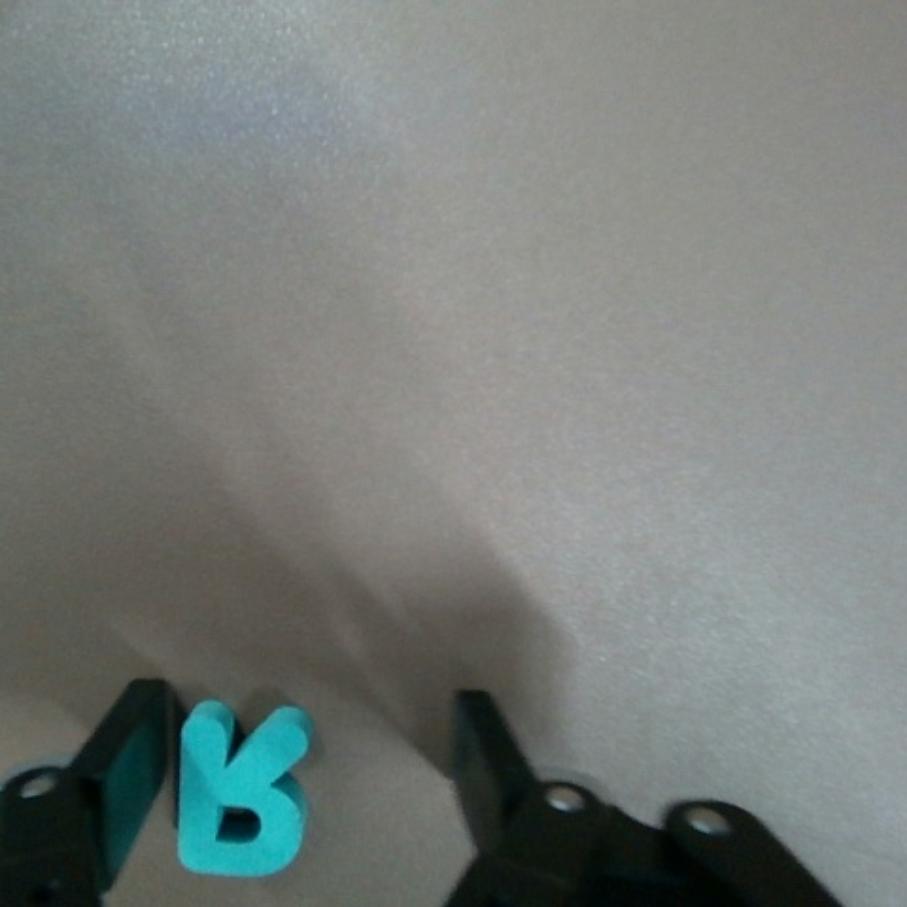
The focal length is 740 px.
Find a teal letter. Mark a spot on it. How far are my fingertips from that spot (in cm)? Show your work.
Where the fingertips would meet: at (311, 738), depth ≈ 16.4 cm
Teal letter: at (239, 790), depth ≈ 14.4 cm
Ahead = object depth − fingertip depth = 14.4 − 16.4 = -2.0 cm
Right of the fingertips ≈ -1.3 cm
Down from the fingertips ≈ 0.3 cm
Straight-line distance = √(ahead² + right² + down²) = √((-2.0)² + (-1.3)² + 0.3²) = 2.4 cm
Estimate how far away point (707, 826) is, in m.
0.102
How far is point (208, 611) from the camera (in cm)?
14.9
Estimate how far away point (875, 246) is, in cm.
13.5
